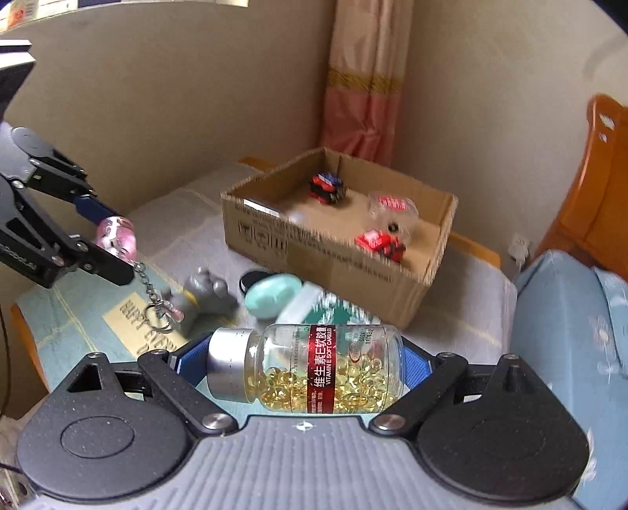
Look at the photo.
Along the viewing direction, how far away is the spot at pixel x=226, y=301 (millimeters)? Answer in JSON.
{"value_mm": 289}
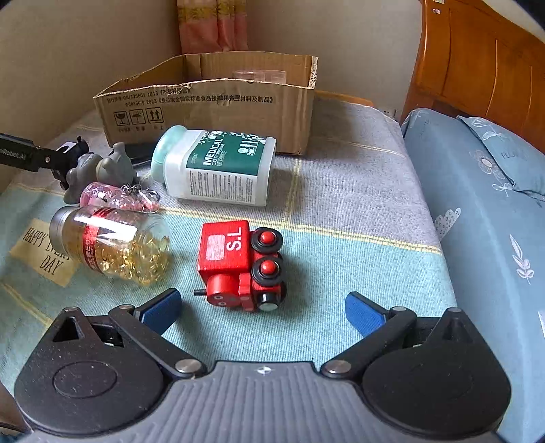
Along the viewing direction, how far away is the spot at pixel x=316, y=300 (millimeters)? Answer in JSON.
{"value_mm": 155}
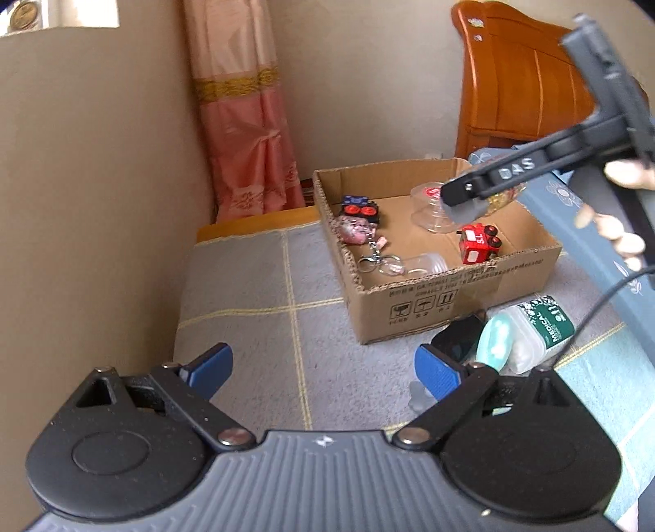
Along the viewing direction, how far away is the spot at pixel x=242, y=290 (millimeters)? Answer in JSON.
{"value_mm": 352}
